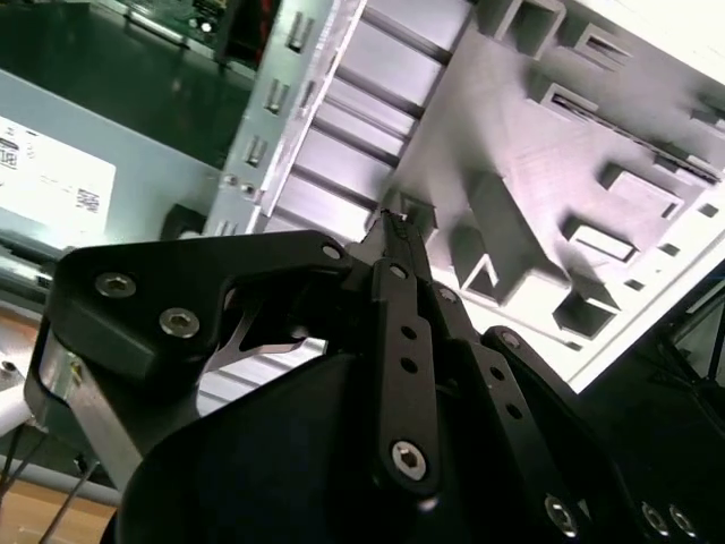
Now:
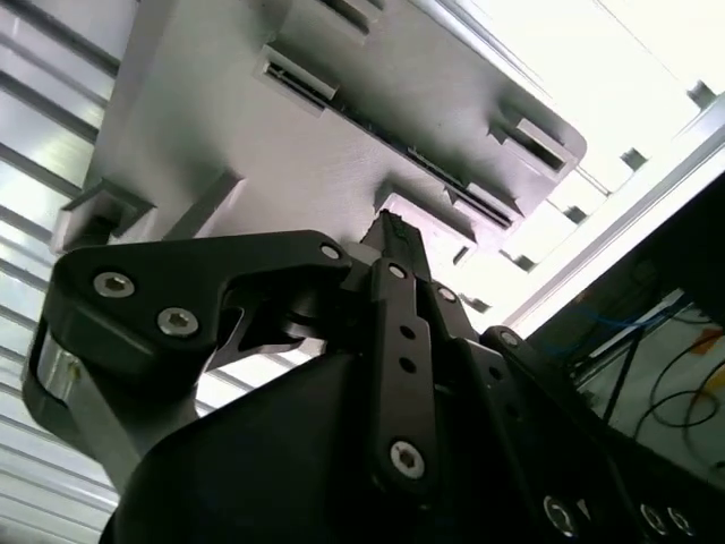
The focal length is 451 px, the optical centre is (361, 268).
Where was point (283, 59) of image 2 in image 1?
[564, 90]
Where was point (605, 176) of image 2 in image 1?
out of view
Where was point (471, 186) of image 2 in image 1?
[689, 157]
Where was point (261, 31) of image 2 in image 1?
[530, 72]
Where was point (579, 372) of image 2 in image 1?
[674, 330]
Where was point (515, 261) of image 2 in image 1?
[703, 210]
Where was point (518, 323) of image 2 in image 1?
[703, 260]
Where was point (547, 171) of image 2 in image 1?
out of view
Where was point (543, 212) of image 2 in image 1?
out of view
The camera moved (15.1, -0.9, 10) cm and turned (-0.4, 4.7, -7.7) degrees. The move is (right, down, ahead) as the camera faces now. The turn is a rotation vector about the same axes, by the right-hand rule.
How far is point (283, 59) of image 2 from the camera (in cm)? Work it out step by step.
Match in image 1: (564, 90)
Lens distortion: small
Corrected for the turn = (564, 90) rotated by (0.4, -4.7, 7.7) degrees = (543, 118)
Parallax in x = 543 − 283 = 260 px
Pixels from centre = 543 − 361 = 182 px
Depth = (focal length × move right − pixels from centre × move ahead) / parallax = (451 × 15.1 − 182 × 10) / 260 = (6810.1 − 1820) / 260 = 4990.1 / 260 = 19.2 cm
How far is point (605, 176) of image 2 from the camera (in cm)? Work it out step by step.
Match in image 1: out of view, so can't triangulate
Estimated depth ≈ 23.9 cm
